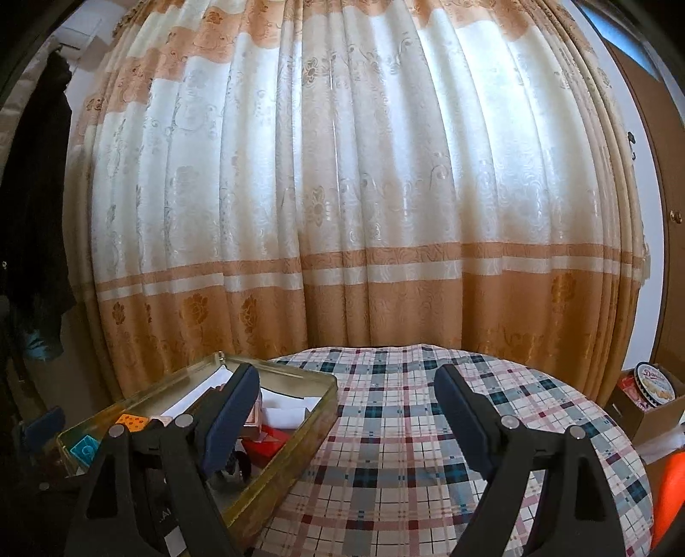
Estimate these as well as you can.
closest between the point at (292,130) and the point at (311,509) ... point at (311,509)
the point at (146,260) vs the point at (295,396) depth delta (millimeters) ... 263
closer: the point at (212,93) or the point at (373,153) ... point at (373,153)
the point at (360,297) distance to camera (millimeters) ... 513
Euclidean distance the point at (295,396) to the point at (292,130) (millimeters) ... 521
